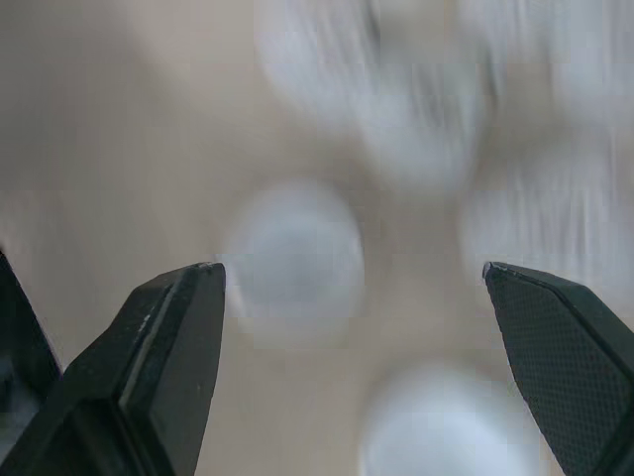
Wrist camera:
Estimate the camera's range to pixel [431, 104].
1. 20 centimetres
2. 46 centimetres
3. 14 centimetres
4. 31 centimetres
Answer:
1
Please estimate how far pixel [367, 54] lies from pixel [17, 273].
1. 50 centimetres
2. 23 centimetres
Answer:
2
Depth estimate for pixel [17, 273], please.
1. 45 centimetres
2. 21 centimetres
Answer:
2
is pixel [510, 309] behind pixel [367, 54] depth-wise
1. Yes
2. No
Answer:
2
